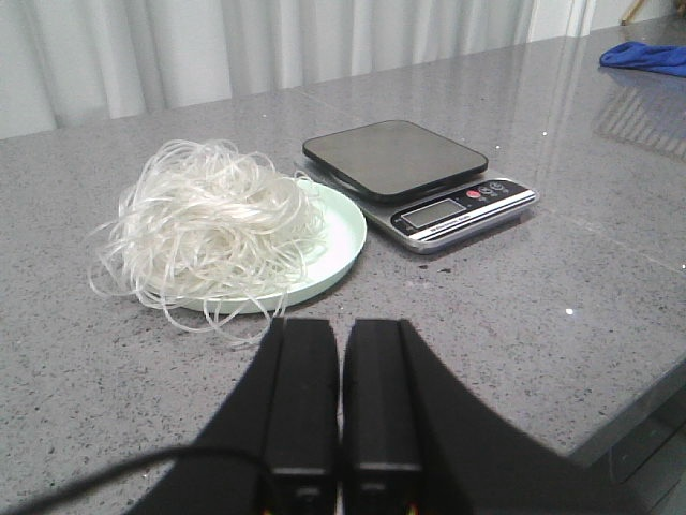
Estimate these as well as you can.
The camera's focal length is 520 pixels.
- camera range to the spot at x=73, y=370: 31.4 cm
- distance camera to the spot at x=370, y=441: 8.0 cm
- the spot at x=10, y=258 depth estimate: 41.7 cm
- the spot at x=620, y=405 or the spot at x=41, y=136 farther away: the spot at x=41, y=136
